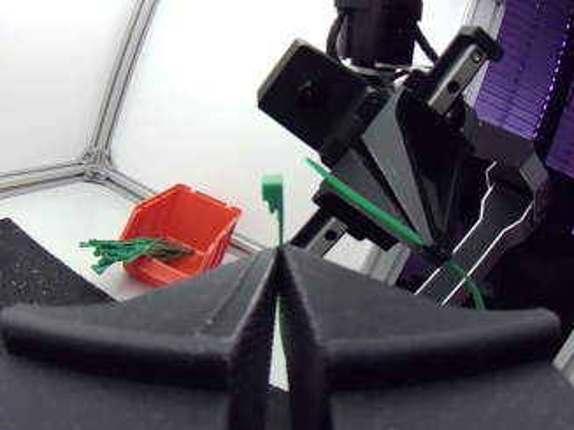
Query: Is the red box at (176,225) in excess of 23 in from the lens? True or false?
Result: True.
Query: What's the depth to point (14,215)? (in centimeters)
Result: 61.8 cm.
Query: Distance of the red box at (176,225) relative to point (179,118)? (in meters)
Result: 0.258 m.
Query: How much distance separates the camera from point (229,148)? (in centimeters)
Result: 86.5 cm.
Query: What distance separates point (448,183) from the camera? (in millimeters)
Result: 160 mm.
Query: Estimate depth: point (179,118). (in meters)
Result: 0.873 m.
